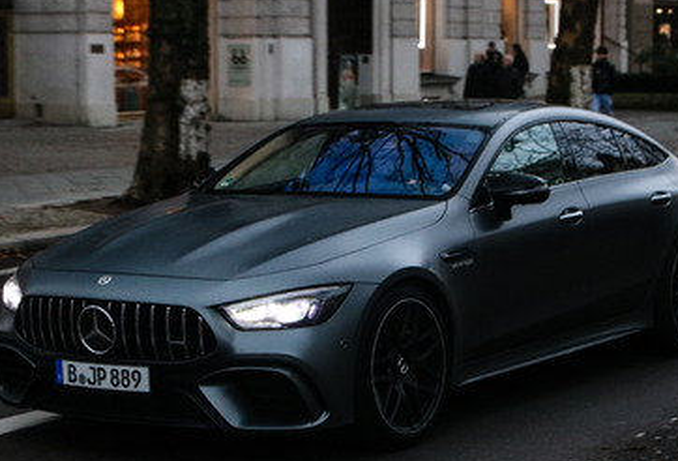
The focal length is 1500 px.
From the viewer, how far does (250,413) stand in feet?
20.3

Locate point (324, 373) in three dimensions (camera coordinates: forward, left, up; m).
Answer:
(6.19, 0.06, -0.59)

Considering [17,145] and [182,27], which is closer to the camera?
[182,27]

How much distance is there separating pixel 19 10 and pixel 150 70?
15557mm

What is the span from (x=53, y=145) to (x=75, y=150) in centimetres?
126

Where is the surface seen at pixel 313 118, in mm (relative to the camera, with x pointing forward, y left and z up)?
(8288, 140, 616)

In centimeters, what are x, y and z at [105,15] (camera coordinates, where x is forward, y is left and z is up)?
(3128, 485, 446)

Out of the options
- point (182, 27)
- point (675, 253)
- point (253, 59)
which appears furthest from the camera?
point (253, 59)

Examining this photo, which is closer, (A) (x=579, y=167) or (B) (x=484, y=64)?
(A) (x=579, y=167)

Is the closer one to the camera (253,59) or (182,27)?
(182,27)

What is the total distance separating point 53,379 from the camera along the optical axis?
6.42 metres

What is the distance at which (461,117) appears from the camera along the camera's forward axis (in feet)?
25.8

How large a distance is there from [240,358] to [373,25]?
106ft

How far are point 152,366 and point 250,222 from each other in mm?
982

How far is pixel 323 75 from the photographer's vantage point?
117 feet

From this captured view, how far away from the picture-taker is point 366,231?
6.67 meters

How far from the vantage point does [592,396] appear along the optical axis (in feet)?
26.3

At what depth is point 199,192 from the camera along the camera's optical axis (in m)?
8.05

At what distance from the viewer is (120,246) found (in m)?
6.70

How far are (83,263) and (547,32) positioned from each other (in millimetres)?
44707

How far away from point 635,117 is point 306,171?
3248cm

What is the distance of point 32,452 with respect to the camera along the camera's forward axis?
6721 mm

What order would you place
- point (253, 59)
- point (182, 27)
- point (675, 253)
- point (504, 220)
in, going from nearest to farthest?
point (504, 220) → point (675, 253) → point (182, 27) → point (253, 59)
